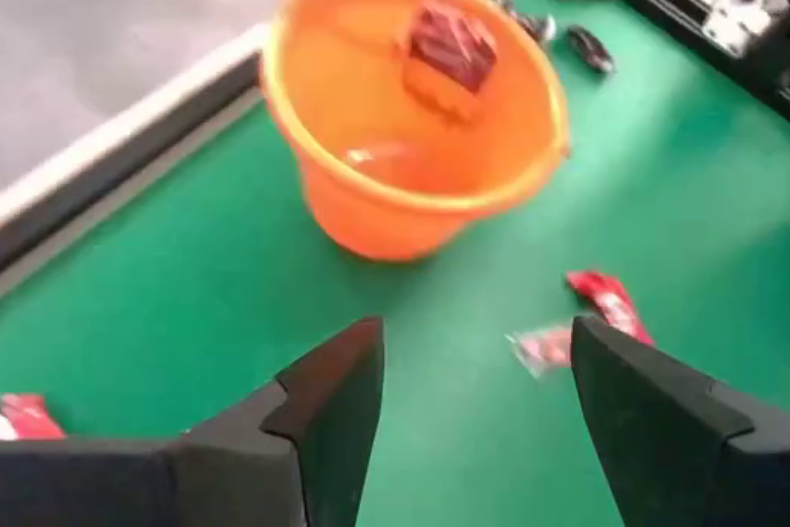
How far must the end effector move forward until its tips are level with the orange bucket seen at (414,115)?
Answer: That'd be 28.8 centimetres.
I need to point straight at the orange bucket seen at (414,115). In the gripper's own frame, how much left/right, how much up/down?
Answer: Move 3.0 centimetres left and 2.7 centimetres up.
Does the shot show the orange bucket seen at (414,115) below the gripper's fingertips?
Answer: No.
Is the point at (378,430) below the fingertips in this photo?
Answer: Yes.
